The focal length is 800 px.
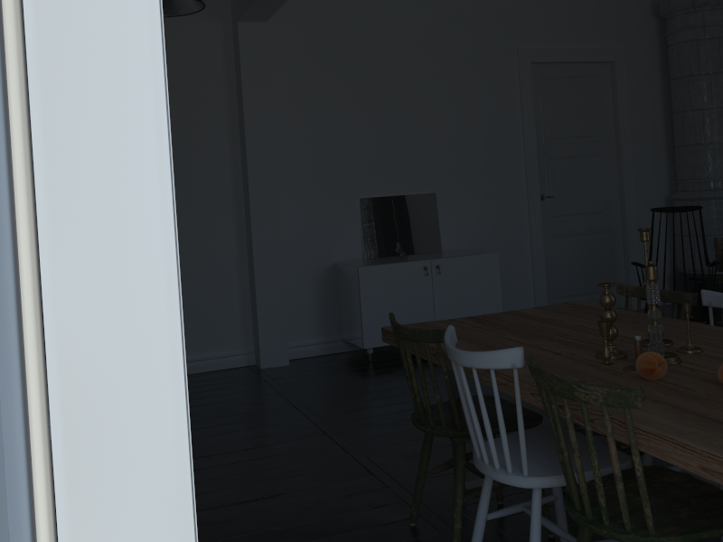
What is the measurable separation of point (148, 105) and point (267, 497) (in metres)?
3.53

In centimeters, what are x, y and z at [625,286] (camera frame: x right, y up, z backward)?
(117, -7, -355)

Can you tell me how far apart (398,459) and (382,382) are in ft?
5.03

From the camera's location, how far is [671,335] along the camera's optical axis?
2952 millimetres

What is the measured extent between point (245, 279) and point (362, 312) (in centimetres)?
98

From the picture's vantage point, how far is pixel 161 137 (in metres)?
0.29

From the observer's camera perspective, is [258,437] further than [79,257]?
Yes

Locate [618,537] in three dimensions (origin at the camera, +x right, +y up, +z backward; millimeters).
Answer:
(629, -646, -2034)

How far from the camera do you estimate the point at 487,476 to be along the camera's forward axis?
101 inches

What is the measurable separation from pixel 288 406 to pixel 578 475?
3142 mm

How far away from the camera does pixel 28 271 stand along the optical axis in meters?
0.31

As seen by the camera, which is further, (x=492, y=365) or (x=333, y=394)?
(x=333, y=394)

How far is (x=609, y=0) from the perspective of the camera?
23.9 ft

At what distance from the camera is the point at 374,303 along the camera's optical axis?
19.9 ft

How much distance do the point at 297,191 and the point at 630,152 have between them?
327 cm

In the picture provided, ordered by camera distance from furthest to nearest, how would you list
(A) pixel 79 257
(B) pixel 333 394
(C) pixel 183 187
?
(C) pixel 183 187 > (B) pixel 333 394 > (A) pixel 79 257

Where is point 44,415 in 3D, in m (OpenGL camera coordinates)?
(-0.12, -0.06, -0.32)

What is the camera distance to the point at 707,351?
2669mm

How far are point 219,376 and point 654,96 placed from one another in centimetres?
483

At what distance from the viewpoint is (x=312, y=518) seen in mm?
3379

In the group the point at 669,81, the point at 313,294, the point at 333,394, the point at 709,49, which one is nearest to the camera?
the point at 333,394

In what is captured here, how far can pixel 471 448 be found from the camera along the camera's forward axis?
4.08 m

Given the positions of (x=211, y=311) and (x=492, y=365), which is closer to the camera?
(x=492, y=365)
